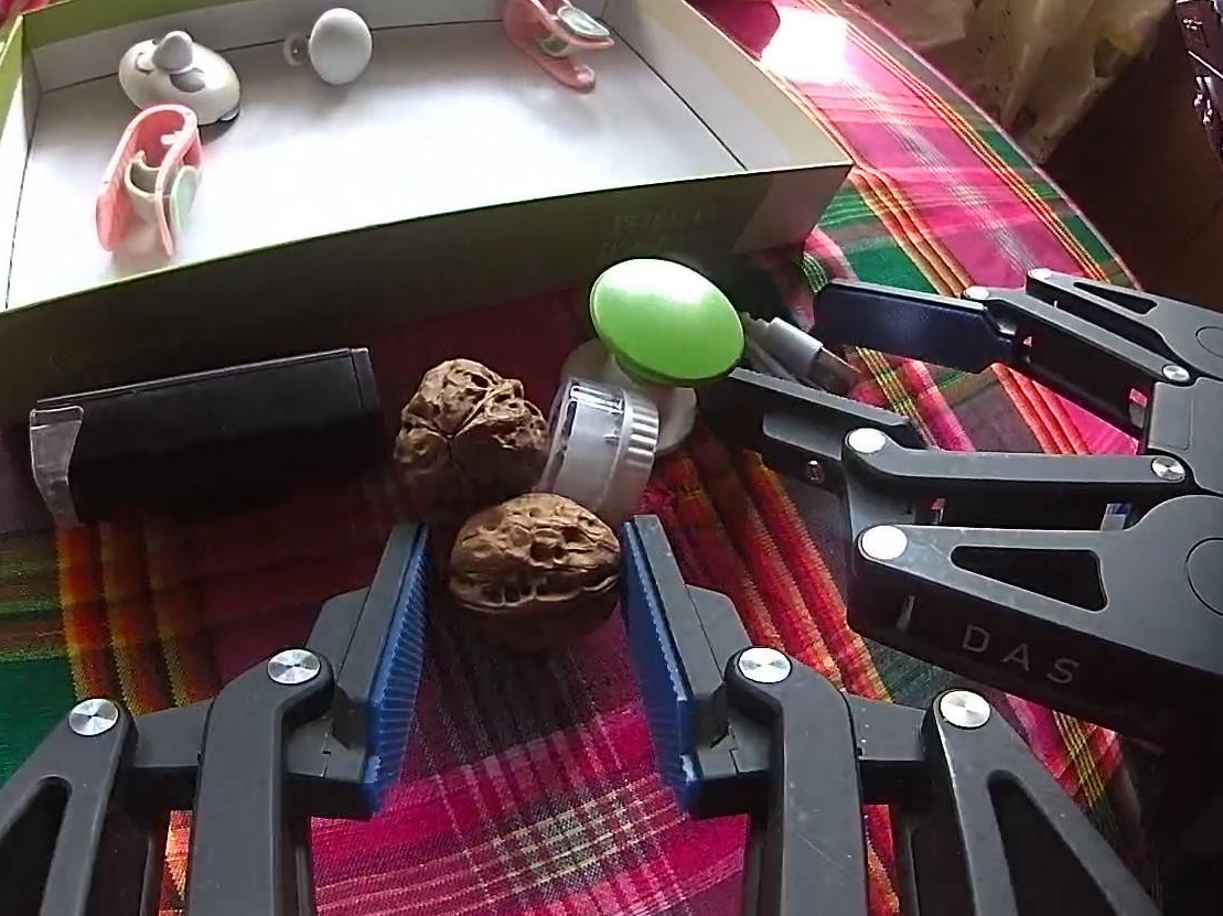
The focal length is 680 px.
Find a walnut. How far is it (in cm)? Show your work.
Location: (533, 567)
Endpoints: (479, 626), (592, 514)
Size in the image = sqrt((592 - 479)^2 + (626 - 514)^2) = 159 px
Real size: about 2.7 cm
Distance from the camera = focal length * real size / size in the image = 680 * 2.7 / 159 = 11.5 cm
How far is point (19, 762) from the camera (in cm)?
8.4
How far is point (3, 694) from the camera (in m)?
0.091
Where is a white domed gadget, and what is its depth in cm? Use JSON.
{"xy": [171, 69], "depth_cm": 17.3}
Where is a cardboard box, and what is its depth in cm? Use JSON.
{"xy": [441, 183], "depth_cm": 19.2}
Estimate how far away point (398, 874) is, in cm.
9.1
